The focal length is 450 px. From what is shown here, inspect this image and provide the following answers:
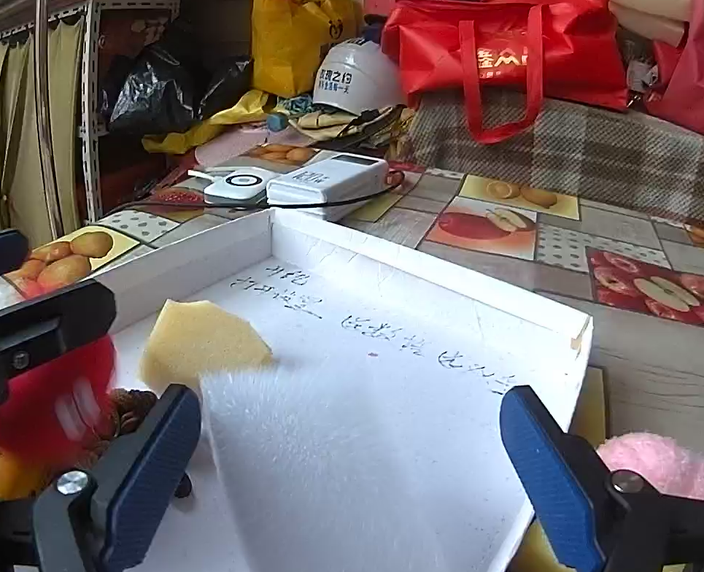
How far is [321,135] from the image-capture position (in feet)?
2.71

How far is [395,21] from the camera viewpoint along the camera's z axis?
67.7 cm

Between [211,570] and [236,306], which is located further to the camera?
[236,306]

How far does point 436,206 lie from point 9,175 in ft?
4.50

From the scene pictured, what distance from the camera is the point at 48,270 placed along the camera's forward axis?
12.43 inches

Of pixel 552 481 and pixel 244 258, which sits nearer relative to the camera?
pixel 552 481

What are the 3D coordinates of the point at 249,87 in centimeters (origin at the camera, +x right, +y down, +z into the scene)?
(-23.1, -44.2, 92.2)

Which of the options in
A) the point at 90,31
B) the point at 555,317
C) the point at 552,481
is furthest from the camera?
the point at 90,31

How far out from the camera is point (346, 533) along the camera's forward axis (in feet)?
0.52

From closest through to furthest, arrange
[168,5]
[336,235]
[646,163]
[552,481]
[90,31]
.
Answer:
[552,481] < [336,235] < [646,163] < [90,31] < [168,5]

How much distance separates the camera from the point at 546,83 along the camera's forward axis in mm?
593

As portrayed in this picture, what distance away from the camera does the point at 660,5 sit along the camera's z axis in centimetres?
51.7

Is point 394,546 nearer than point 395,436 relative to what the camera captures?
Yes

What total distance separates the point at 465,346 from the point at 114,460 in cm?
22.3

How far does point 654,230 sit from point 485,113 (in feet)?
1.06

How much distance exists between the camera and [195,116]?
0.91 meters

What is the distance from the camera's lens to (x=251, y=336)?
8.75 inches

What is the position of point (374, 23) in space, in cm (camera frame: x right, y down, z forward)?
(4.6, -52.3, 79.2)

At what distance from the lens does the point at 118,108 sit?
35.31 inches

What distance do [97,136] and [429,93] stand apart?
2.562 feet

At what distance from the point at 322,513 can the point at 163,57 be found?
1.06 m

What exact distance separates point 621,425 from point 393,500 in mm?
140

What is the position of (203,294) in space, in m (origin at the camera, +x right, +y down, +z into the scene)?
(-0.104, 0.006, 0.306)
